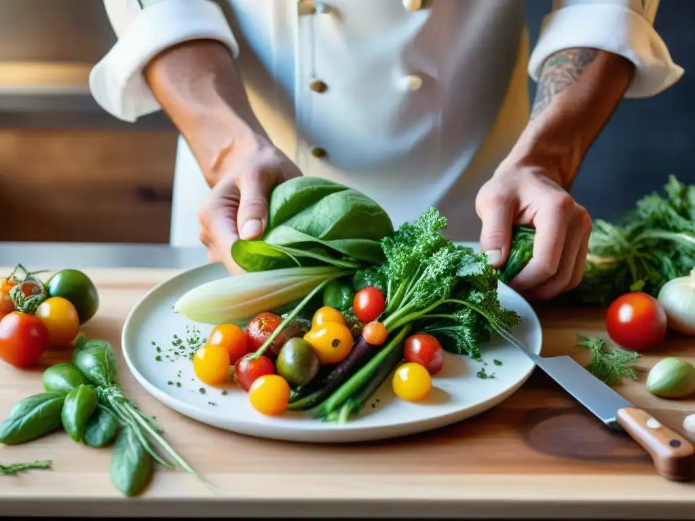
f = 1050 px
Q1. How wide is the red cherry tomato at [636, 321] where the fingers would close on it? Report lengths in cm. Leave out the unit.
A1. 5.2

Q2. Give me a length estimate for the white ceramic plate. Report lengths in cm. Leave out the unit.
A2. 29.9

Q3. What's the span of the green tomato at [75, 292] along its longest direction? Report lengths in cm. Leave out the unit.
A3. 4.8

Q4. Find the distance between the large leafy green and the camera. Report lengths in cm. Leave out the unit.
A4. 90.7

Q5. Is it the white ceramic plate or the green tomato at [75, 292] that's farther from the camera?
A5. green tomato

